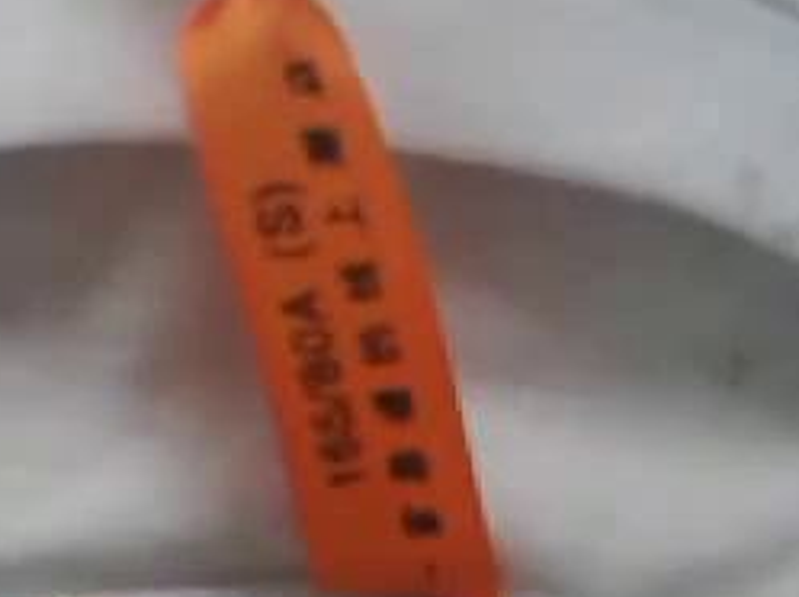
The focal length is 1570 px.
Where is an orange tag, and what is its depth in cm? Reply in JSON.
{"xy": [303, 181], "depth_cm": 10.6}
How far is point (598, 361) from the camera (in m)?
0.13
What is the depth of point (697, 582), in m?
0.13
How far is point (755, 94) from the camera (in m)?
0.12
